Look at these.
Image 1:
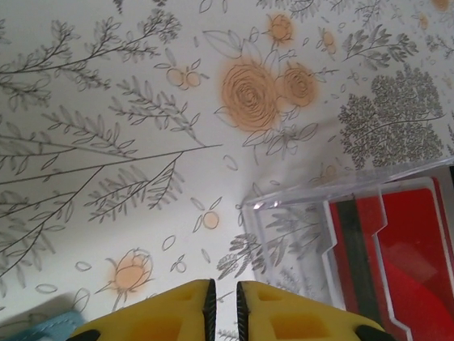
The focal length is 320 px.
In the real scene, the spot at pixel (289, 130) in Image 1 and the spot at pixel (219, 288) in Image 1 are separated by 0.106m, point to point.
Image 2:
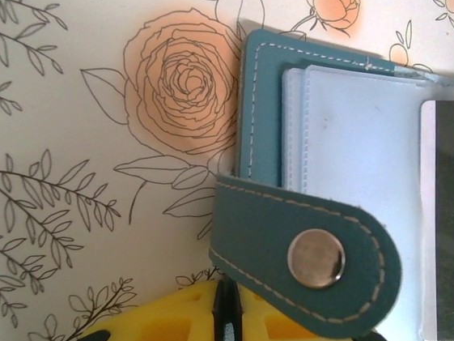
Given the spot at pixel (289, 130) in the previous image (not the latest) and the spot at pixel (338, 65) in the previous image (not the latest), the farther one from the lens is the spot at pixel (338, 65) in the previous image (not the latest).
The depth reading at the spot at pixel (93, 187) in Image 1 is 0.139m.
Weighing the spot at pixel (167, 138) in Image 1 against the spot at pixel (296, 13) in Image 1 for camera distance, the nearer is the spot at pixel (167, 138) in Image 1.
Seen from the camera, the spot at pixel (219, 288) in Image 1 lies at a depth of 0.165m.
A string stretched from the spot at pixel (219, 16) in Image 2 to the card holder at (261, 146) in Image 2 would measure 0.038m.
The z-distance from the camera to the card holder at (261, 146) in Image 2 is 0.090m.
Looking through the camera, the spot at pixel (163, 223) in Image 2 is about 0.086m away.
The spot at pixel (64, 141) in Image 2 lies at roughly 0.075m from the camera.
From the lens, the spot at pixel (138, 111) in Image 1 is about 0.154m away.
